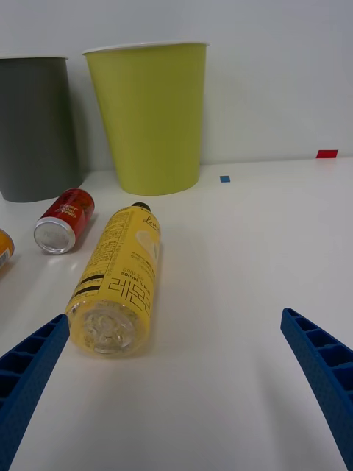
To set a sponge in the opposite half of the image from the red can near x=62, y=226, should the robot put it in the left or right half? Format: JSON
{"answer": "right"}
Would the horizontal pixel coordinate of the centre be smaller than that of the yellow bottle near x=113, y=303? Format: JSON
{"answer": "no"}
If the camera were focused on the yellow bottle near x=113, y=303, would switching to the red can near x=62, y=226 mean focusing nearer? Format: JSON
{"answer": "no"}
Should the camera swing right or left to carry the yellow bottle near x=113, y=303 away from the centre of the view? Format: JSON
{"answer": "right"}
